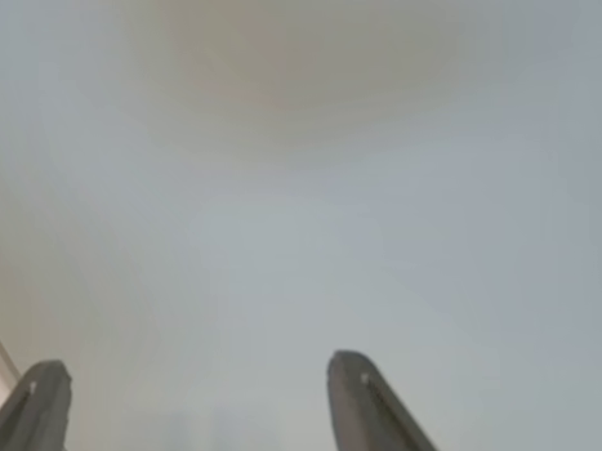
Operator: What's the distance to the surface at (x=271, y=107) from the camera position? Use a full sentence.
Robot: In camera coordinates, the surface at (x=271, y=107) has a depth of 23.9 centimetres.
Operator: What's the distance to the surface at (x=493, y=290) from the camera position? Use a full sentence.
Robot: In camera coordinates, the surface at (x=493, y=290) has a depth of 31.7 centimetres.
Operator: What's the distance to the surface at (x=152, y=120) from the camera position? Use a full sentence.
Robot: In camera coordinates, the surface at (x=152, y=120) has a depth of 23.4 centimetres.
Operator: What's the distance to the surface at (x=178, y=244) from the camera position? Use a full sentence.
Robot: In camera coordinates, the surface at (x=178, y=244) has a depth of 27.0 centimetres.
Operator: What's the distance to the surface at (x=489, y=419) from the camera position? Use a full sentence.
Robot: In camera coordinates, the surface at (x=489, y=419) has a depth of 38.8 centimetres.
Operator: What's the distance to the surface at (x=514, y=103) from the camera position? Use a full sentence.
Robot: In camera coordinates, the surface at (x=514, y=103) has a depth of 25.6 centimetres.
